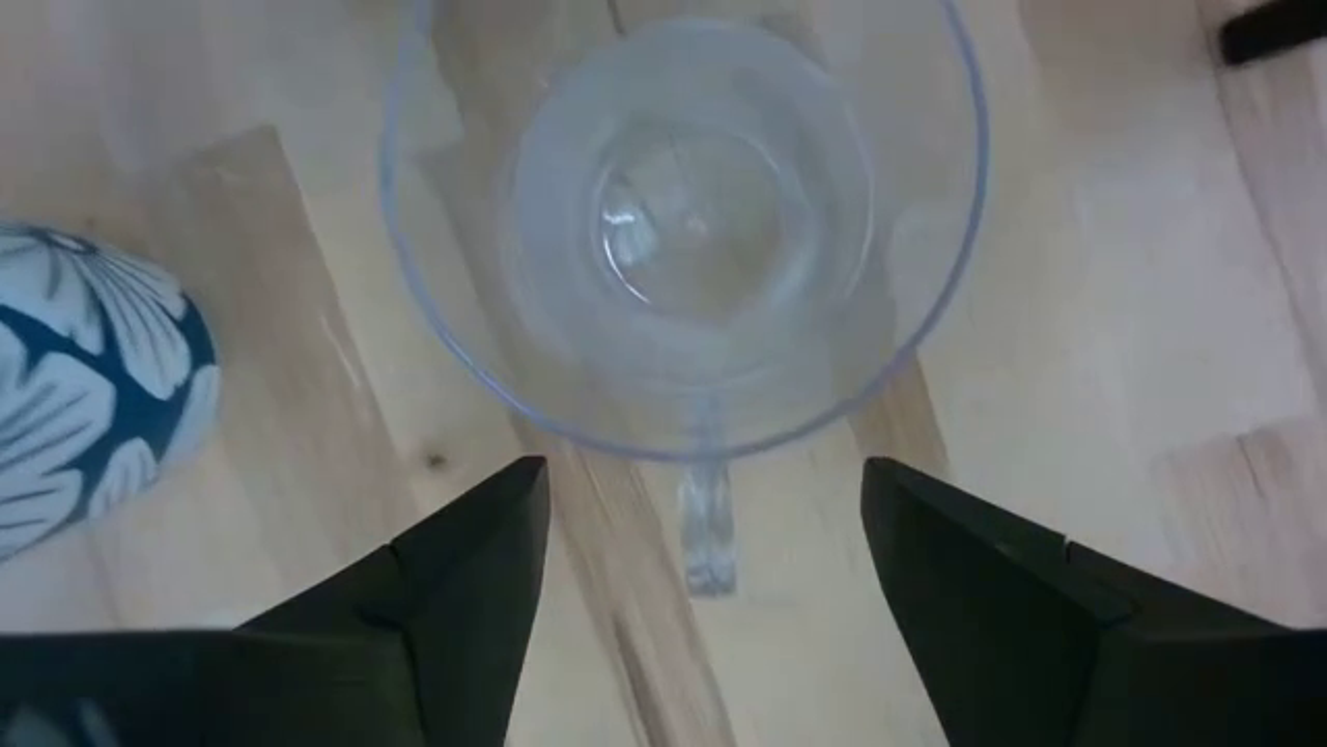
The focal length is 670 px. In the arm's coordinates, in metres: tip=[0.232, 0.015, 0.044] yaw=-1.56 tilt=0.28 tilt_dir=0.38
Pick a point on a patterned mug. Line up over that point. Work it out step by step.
Patterned mug: at (108, 353)
Going straight down, the gripper lands at: (727, 424)
Offset right in the picture ≈ -0.123 m
Offset up in the picture ≈ 0.019 m
Picture right, in the arm's axes = (cos(yaw), sin(yaw)) = (cos(-1.56), sin(-1.56)) = (0.011, -1.000)
Picture up, in the arm's axes = (-sin(yaw), cos(yaw)) = (1.000, 0.011)
Move = offset right · picture right + offset up · picture up = -0.123 · (0.011, -1.000) + 0.019 · (1.000, 0.011) = (0.018, 0.123) m
New position = tip + move = (0.232, 0.015) + (0.018, 0.123) = (0.250, 0.138) m
Length of the move = √(0.018² + 0.123²) = 0.124 m
Lined up before moving (within 0.02 m)? 0.124 ≥ 0.02, so no
